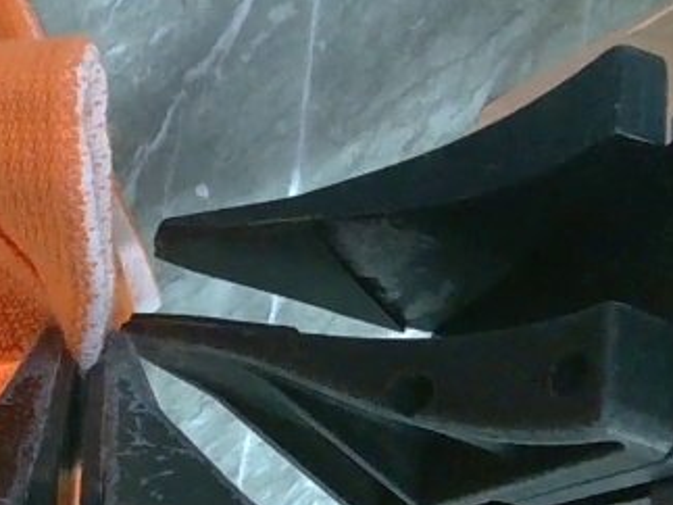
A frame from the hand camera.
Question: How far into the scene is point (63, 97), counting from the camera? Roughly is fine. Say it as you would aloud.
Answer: One hundred twenty-seven millimetres

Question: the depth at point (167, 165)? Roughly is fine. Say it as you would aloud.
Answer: Two hundred forty-seven millimetres

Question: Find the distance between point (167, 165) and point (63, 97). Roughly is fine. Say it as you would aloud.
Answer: One hundred twenty millimetres

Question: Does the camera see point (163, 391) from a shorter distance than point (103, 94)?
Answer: No

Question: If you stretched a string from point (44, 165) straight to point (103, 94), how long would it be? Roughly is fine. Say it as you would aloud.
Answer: Fourteen millimetres

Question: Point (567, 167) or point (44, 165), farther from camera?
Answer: Point (567, 167)

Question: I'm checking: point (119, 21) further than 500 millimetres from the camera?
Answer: No

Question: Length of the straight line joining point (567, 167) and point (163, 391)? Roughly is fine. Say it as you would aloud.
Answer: One hundred fifty-one millimetres

